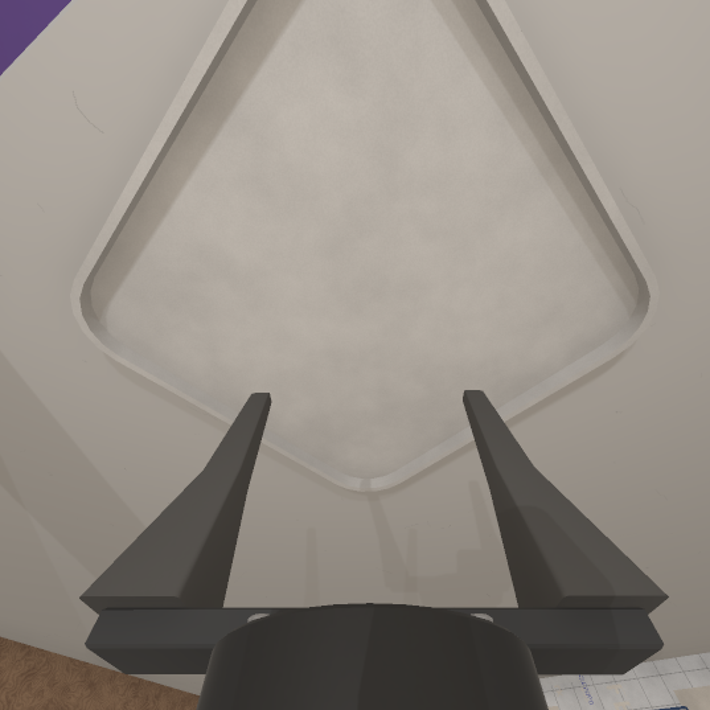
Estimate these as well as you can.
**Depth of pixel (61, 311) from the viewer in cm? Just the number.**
20.2

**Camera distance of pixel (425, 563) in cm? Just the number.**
38.2

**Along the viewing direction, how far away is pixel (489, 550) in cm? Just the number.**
36.6

